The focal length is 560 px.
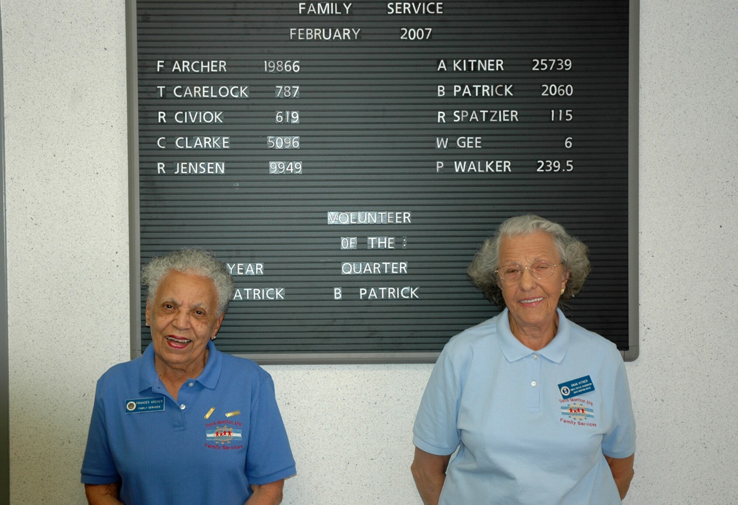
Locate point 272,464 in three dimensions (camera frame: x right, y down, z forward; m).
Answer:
(-0.28, 0.61, 1.61)

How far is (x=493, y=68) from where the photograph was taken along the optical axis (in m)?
1.81

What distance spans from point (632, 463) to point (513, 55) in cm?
135

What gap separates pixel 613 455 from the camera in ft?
5.47

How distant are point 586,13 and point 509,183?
0.60 meters

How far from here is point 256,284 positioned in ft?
5.93

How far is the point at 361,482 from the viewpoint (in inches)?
73.9

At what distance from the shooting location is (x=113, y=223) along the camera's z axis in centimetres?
182

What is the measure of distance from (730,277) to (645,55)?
80cm

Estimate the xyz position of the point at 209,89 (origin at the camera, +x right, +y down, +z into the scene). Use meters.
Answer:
(-0.51, -0.52, 1.79)

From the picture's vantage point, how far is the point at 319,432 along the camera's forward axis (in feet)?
6.12

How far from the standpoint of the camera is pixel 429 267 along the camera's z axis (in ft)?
5.98

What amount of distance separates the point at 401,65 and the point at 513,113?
396 mm

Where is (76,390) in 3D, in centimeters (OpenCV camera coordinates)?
(-96, 45, 183)

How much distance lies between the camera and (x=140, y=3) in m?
1.76

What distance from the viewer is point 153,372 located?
159 cm

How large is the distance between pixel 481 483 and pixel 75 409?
1.32 meters

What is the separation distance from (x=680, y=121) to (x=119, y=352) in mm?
2012
